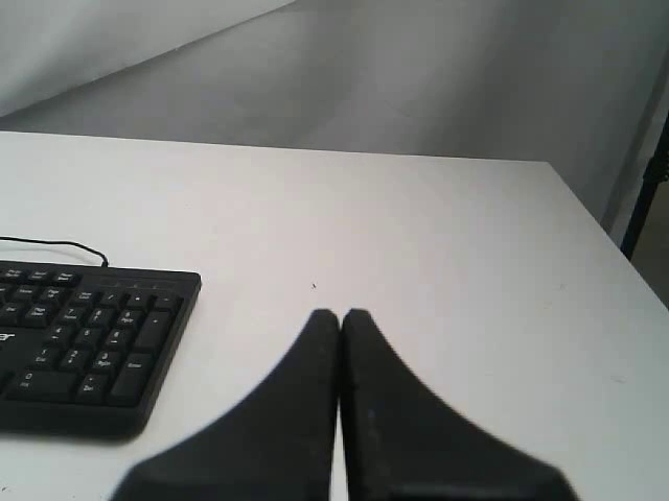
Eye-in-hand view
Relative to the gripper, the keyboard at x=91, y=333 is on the left.
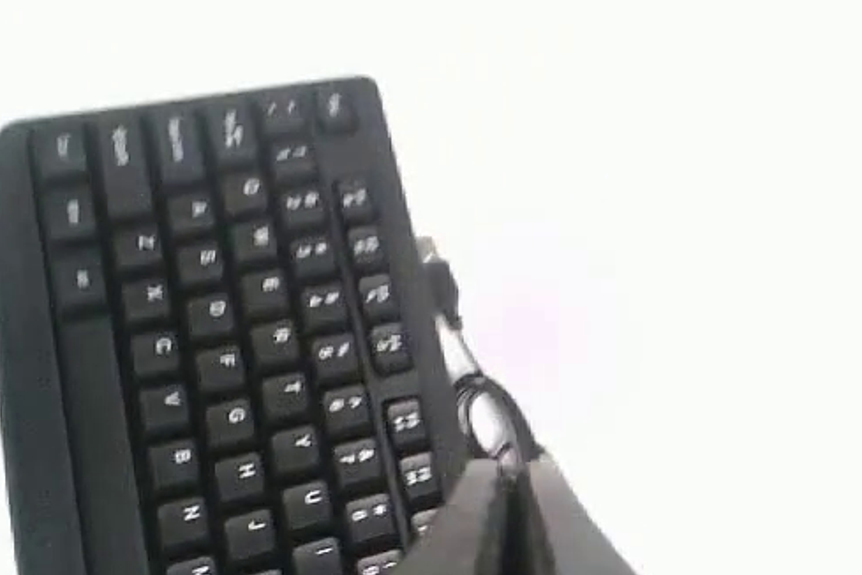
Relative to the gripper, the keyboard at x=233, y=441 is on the left.
